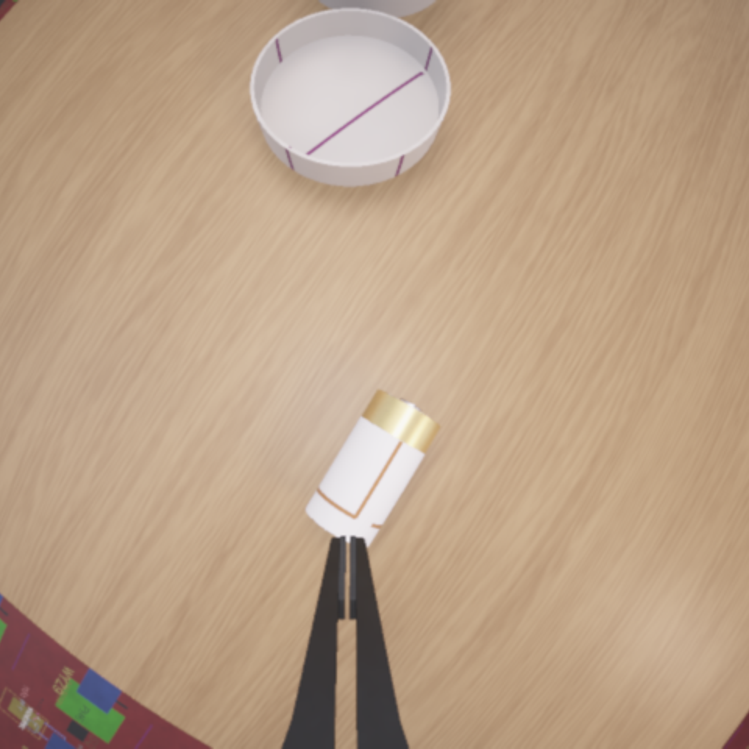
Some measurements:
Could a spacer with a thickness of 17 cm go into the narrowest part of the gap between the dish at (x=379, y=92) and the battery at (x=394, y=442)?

no

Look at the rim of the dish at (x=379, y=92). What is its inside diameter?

8 cm

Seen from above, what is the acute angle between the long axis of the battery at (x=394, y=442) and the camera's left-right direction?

59 deg

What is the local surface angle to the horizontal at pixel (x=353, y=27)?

87 deg

